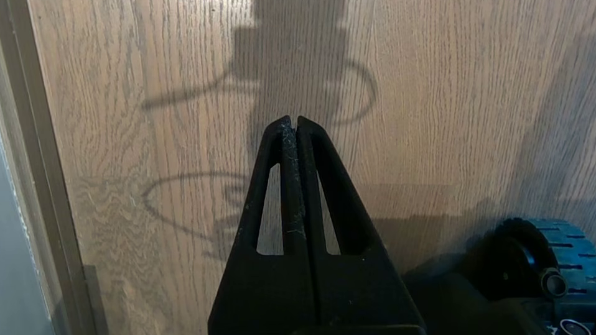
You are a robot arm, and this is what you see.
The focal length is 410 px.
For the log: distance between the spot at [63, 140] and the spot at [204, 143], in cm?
Close to 17 centimeters.
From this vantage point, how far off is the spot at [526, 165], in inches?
It's about 21 inches away.
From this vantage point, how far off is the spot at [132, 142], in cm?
It's about 48 centimeters away.
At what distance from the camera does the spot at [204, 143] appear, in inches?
Looks like 19 inches.
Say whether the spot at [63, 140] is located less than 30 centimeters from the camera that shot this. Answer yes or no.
no
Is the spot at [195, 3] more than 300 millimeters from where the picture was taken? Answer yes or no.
yes
